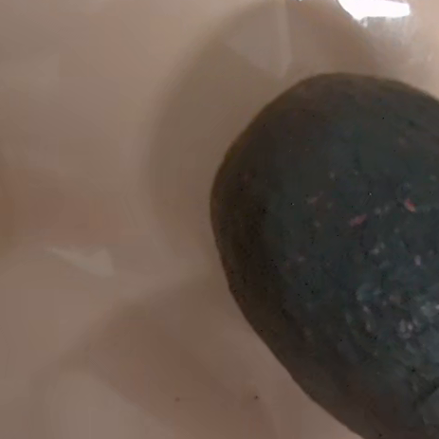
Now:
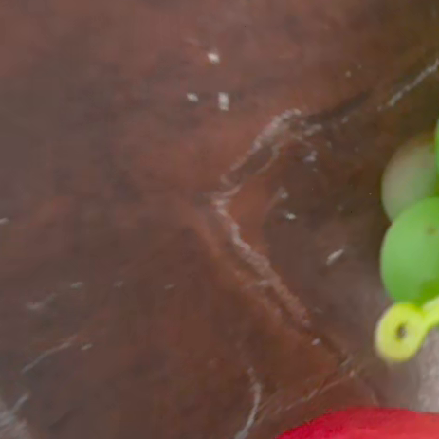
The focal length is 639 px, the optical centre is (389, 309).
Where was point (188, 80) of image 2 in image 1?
out of view
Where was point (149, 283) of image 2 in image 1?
out of view
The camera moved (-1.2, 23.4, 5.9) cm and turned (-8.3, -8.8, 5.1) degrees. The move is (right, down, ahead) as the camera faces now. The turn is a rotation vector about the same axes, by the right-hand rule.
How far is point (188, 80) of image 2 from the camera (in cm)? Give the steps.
Match in image 1: out of view, so can't triangulate
Depth by eye ~ 12.0 cm
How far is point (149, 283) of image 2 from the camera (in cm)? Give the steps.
Match in image 1: out of view, so can't triangulate
Depth by eye ~ 12.4 cm
